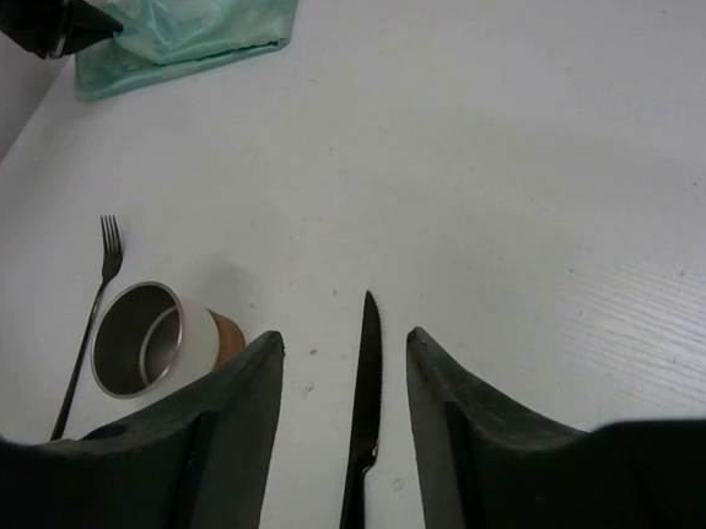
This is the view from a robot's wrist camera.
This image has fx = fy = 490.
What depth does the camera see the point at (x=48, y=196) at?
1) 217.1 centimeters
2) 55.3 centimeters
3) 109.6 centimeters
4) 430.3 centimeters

2)

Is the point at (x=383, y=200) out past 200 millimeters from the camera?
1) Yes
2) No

1)

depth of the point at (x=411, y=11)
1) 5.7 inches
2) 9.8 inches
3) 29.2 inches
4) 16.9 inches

4)

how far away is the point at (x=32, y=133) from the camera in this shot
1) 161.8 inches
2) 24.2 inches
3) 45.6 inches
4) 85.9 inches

2)

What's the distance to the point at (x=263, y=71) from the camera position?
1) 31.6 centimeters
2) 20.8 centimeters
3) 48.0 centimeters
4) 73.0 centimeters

3)

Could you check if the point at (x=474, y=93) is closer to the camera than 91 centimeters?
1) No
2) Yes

2)

